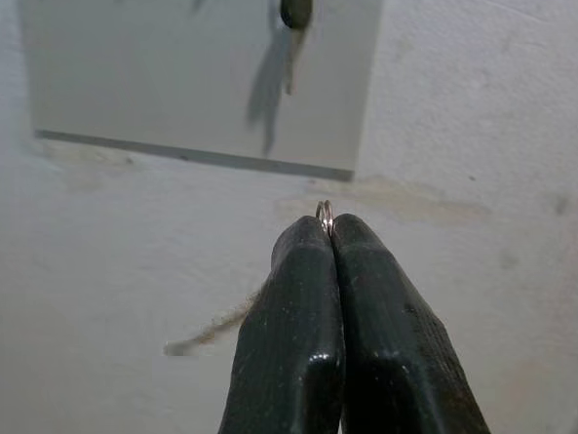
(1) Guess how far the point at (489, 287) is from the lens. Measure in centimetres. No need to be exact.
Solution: I'd estimate 36 centimetres.
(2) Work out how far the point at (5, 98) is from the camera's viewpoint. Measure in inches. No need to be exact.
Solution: Looks like 14 inches.
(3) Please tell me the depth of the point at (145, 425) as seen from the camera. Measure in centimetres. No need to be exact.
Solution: Close to 49 centimetres.
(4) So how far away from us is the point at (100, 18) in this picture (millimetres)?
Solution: It's 316 millimetres away.
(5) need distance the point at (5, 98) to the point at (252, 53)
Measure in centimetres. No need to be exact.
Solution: Just about 23 centimetres.
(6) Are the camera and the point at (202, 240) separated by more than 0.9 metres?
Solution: no
